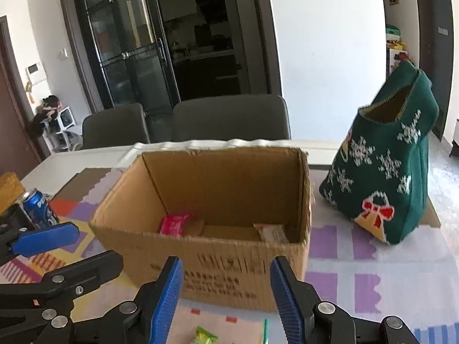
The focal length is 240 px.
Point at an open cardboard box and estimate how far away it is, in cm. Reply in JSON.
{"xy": [223, 264], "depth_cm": 20.7}
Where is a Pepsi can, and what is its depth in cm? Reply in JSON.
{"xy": [38, 204], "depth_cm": 42.4}
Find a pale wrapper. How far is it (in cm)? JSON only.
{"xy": [272, 232], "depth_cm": 32.3}
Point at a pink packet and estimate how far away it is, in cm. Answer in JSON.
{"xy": [174, 224], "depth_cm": 36.4}
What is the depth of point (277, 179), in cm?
30.4
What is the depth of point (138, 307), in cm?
7.7
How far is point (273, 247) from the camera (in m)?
0.175
